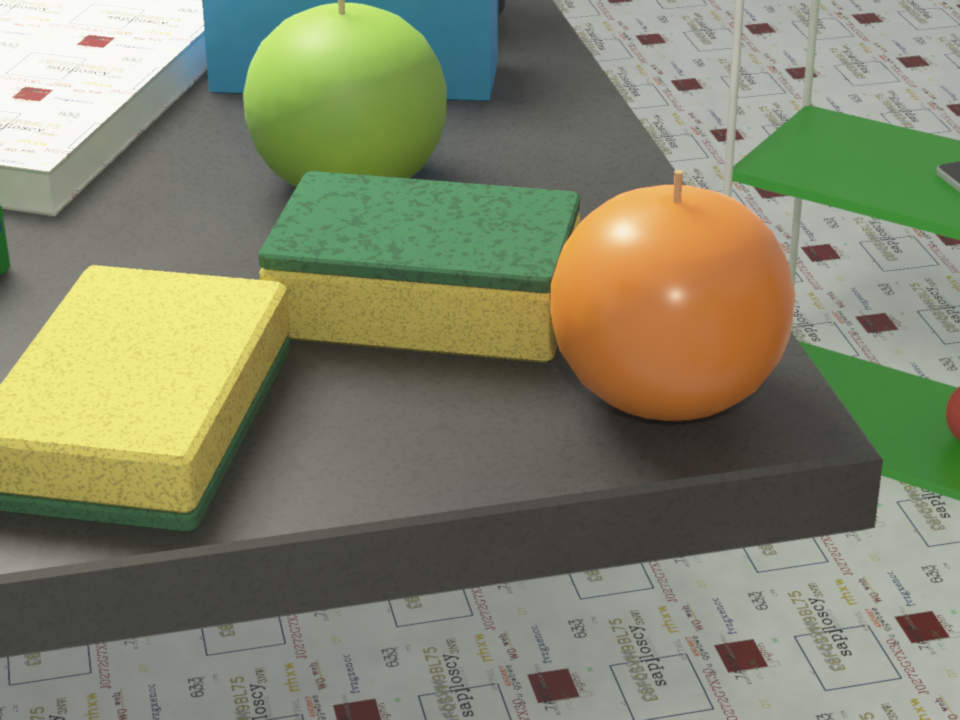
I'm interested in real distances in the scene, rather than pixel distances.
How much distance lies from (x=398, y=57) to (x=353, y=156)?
4.0 cm

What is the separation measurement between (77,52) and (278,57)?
0.149m

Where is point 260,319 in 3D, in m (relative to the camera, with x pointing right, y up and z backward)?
(-0.070, 0.013, -0.638)

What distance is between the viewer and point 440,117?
74.9cm

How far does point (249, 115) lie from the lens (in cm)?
74.5

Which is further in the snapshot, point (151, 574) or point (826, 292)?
point (826, 292)

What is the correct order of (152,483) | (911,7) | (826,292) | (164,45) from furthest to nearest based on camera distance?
(911,7) > (826,292) > (164,45) > (152,483)

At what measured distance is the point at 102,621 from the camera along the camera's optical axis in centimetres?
58.2

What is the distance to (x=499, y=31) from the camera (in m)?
0.910

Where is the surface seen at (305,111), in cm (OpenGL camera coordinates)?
(-6.3, 9.0, -72.4)

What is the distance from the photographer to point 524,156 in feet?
2.620

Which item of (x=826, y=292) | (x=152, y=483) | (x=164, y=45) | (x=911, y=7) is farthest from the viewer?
(x=911, y=7)

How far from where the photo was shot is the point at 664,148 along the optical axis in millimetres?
2702

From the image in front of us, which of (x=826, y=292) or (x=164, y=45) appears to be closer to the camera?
(x=164, y=45)

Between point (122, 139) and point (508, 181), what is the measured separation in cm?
15.8

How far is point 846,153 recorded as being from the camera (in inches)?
78.93

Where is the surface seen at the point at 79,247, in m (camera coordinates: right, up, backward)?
(-0.147, 0.041, -0.735)

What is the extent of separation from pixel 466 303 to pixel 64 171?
19.4cm

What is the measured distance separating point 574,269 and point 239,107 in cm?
27.6

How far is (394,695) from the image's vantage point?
1.757m

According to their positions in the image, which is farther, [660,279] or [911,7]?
[911,7]

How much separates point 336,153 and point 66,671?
1160mm

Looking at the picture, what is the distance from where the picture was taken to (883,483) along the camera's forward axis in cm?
202.9
